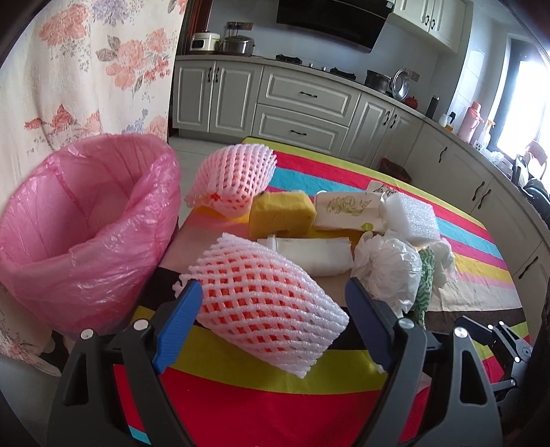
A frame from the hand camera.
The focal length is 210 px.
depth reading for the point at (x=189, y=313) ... 0.093m.
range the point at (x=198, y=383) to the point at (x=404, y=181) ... 1.664m.
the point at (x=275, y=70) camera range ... 1.240m.
